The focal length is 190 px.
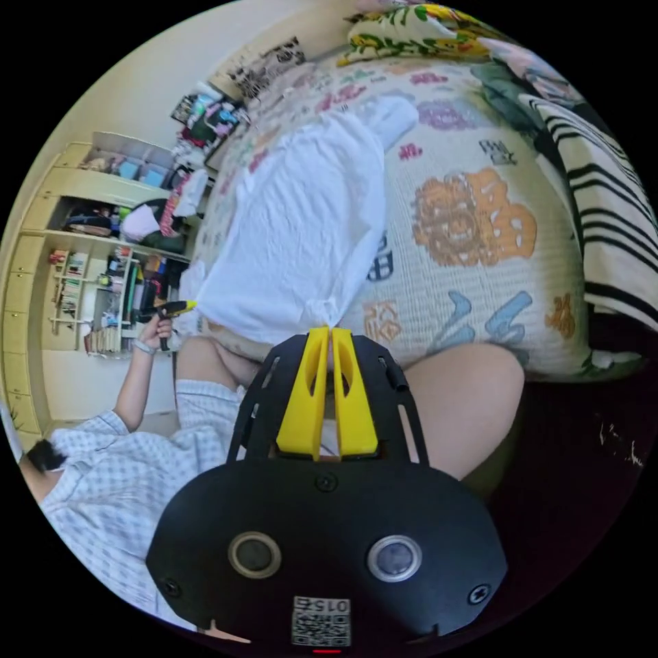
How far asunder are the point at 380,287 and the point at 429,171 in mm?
219

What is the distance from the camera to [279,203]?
39.4 cm

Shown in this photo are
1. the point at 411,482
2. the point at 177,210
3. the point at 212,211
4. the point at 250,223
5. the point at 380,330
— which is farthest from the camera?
the point at 177,210

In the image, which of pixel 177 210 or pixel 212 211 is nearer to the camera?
pixel 212 211

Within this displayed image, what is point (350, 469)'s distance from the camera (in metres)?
0.047

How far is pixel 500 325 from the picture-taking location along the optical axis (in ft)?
0.571

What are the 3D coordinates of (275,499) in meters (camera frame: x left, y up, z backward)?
(0.014, -0.045, -0.039)

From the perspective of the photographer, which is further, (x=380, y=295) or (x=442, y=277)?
(x=380, y=295)

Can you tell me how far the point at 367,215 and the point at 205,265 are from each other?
0.681 metres

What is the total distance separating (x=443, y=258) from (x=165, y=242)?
2.720 metres

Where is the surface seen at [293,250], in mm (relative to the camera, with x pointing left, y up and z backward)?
(67, 161, -356)

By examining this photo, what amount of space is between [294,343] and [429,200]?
0.961 feet

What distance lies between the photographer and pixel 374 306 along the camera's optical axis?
272 mm

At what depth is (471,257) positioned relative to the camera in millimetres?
197

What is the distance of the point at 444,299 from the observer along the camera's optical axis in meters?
0.216

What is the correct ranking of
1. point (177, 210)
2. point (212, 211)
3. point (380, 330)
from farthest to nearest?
point (177, 210)
point (212, 211)
point (380, 330)

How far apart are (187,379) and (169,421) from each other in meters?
2.604

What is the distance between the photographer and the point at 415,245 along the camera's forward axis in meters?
0.241

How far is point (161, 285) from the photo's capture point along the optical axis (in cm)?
192.7

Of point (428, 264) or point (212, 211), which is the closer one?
point (428, 264)

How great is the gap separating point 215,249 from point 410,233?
68.6 cm

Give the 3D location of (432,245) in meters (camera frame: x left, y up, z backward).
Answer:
(-0.144, 0.120, -0.227)

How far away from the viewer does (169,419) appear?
6.577 feet
